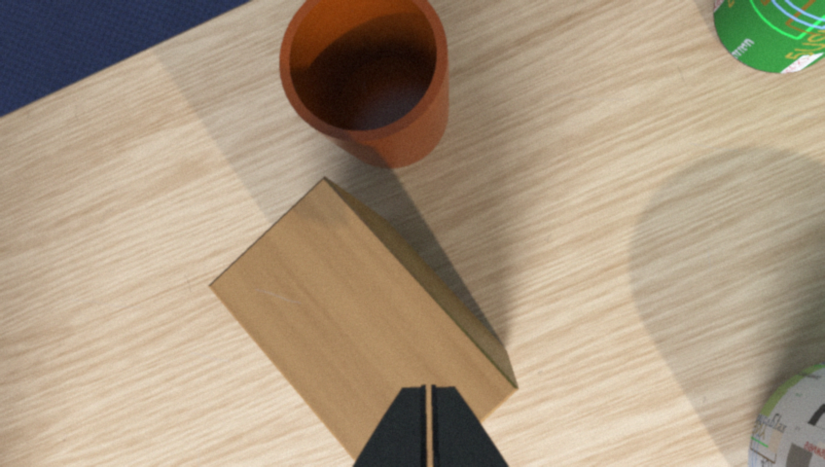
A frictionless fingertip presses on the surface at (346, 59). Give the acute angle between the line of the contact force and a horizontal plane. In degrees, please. Roughly 4 deg
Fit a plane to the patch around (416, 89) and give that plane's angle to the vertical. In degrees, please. Roughly 90 deg
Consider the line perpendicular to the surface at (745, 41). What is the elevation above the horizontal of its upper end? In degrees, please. Roughly 0 deg
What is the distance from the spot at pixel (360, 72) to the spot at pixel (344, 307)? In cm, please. Roughly 14.6 cm
